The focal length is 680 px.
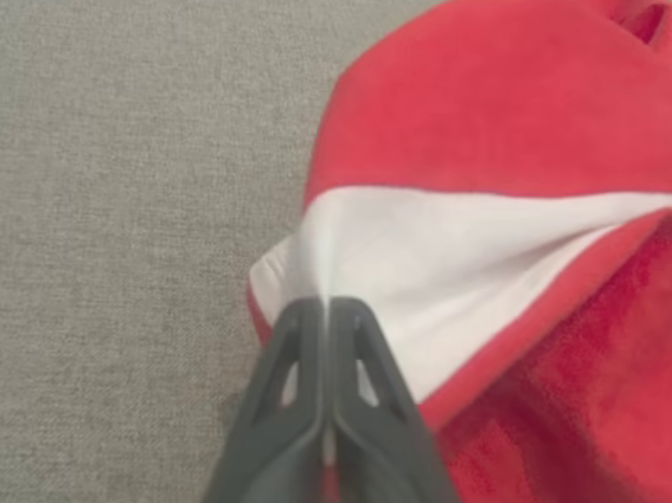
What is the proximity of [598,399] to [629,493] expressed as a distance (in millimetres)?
17

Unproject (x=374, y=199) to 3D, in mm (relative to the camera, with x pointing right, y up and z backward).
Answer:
(6, 9, -115)

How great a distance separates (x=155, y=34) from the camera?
24.3 centimetres

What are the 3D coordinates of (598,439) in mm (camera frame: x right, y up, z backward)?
(47, -34, -121)

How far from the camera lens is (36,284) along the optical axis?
0.558ft

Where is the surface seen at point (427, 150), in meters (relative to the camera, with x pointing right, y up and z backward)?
(0.016, 0.018, -0.122)

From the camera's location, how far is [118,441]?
15.2cm

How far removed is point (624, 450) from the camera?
0.12 metres

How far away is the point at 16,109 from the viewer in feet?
0.67

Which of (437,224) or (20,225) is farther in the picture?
(20,225)

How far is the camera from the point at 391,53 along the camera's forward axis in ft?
0.43

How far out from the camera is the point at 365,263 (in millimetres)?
110

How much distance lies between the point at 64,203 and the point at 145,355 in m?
0.05

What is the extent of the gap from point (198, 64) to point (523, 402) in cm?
16.4

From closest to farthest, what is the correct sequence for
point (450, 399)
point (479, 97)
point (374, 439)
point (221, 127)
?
1. point (374, 439)
2. point (450, 399)
3. point (479, 97)
4. point (221, 127)

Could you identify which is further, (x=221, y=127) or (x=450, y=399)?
(x=221, y=127)

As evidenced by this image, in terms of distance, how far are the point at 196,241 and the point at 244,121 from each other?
52mm

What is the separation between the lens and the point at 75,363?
160 mm

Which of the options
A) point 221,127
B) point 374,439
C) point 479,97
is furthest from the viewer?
point 221,127

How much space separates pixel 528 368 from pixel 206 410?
7.7 cm

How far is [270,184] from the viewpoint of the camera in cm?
20.7

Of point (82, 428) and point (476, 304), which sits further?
point (82, 428)

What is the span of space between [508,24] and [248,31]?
13.6 centimetres
